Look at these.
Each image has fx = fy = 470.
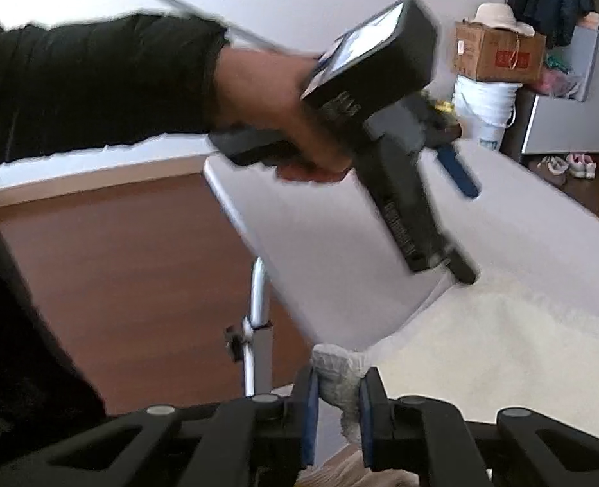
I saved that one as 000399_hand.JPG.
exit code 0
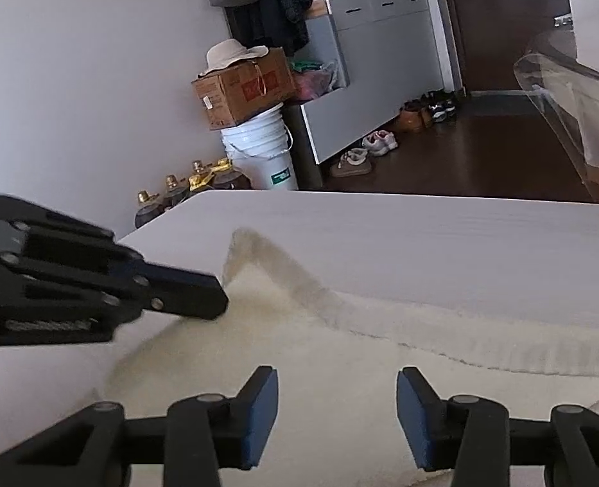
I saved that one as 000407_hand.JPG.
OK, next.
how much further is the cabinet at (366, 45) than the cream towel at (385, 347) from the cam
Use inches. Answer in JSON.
{"answer_in": 91.8}
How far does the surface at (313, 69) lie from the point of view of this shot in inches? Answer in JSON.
{"answer_in": 92.7}
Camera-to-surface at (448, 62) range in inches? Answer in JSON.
{"answer_in": 128.4}
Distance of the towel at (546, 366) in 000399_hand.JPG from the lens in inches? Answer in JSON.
{"answer_in": 11.0}
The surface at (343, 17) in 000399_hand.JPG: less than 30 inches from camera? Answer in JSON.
{"answer": false}
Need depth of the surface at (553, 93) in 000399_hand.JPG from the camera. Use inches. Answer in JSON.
{"answer_in": 82.1}
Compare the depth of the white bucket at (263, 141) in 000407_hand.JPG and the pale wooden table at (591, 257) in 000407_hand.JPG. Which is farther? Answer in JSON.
{"answer": "white bucket"}
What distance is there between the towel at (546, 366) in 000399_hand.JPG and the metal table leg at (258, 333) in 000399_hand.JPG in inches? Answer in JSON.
{"answer_in": 14.4}
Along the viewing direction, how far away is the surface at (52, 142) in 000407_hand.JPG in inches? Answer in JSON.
{"answer_in": 67.9}
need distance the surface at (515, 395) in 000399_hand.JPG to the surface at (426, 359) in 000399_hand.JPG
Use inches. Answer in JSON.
{"answer_in": 2.4}
